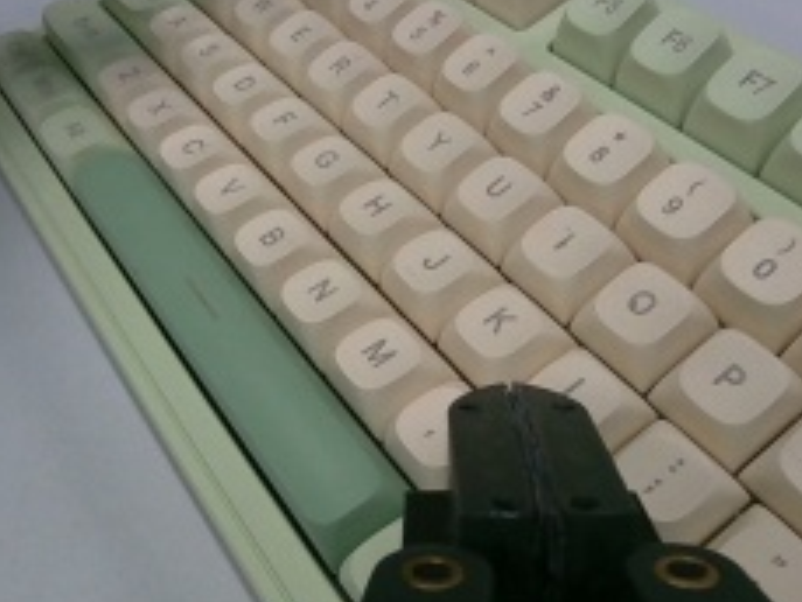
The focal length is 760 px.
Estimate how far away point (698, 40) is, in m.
0.144
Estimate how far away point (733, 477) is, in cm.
11.2
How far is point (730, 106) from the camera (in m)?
0.137
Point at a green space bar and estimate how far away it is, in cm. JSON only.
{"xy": [316, 460], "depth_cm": 12.4}
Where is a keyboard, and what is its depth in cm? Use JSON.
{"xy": [390, 194], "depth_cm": 14.9}
